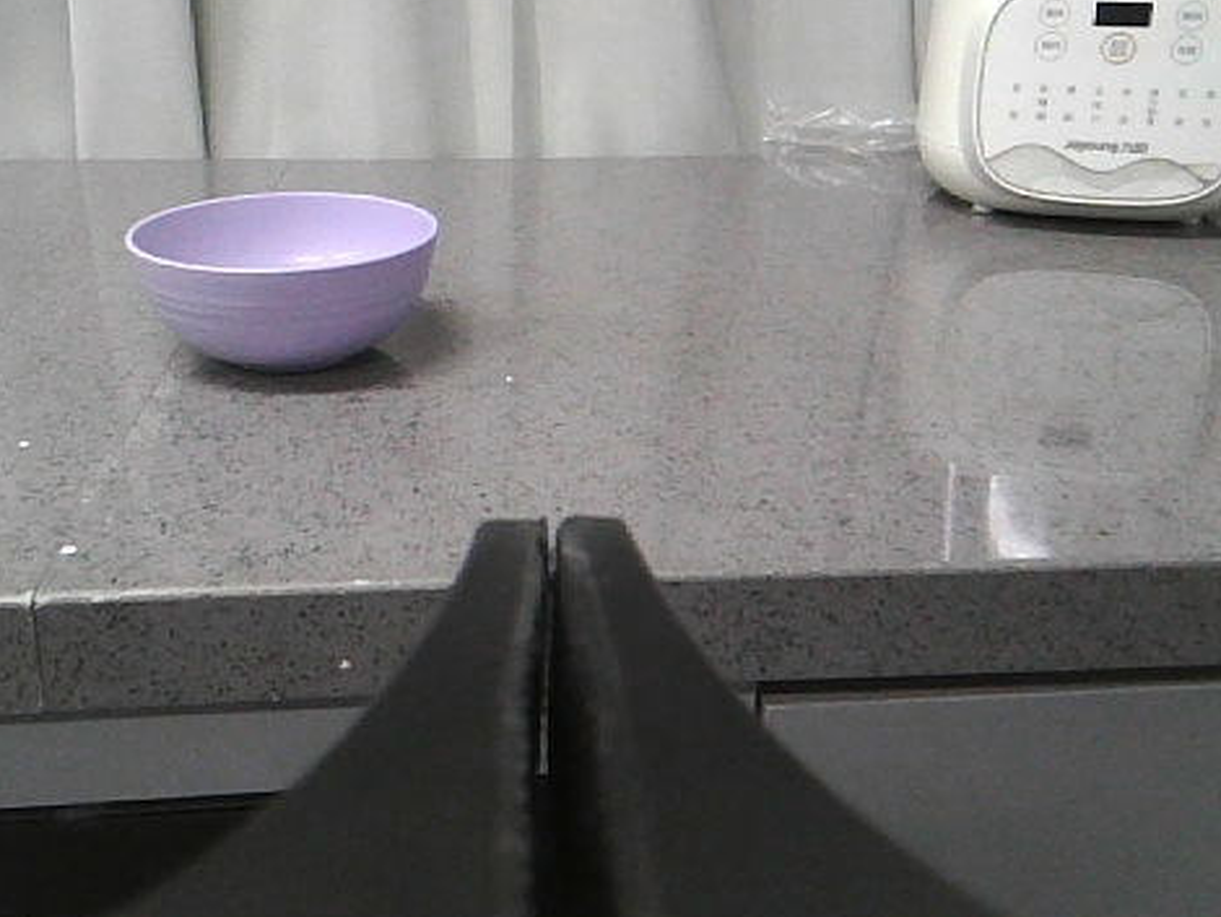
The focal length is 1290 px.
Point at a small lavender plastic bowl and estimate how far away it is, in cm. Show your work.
Pixel: (276, 281)
Endpoints: (144, 281), (424, 281)
Span in pixels = 424 − 144 = 280 px
Physical span ≈ 11.5 cm
Distance from the camera = focal length × physical span ÷ span in pixels = 1290 × 11.5 ÷ 280 = 53.0 cm
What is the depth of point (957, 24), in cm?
80.2
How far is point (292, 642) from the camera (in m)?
0.40
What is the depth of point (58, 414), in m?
0.52
